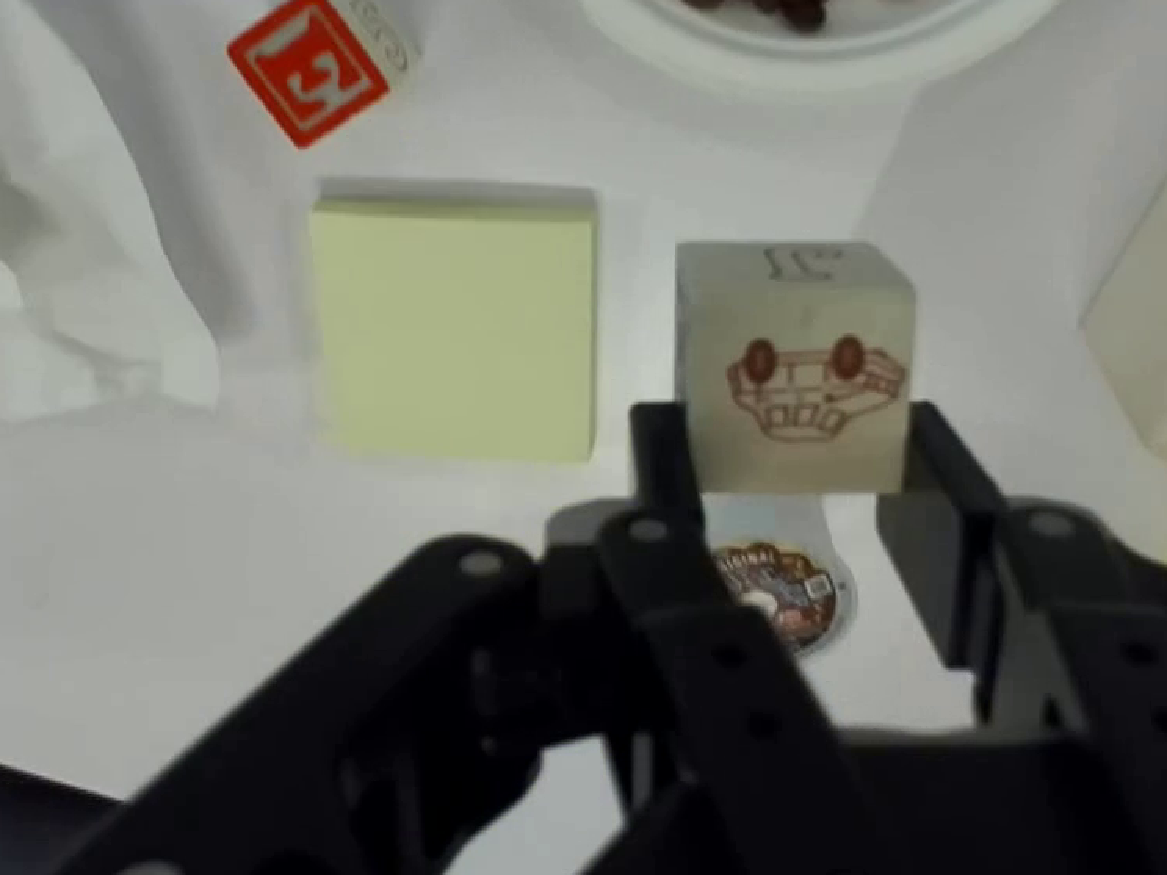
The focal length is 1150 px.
Measured across, the pale wooden letter block seen at column 802, row 388 comes to 32 mm.
Between the red letter block seen at column 309, row 64 and the pale wooden letter block seen at column 802, row 388, the one closer to the camera is the pale wooden letter block.
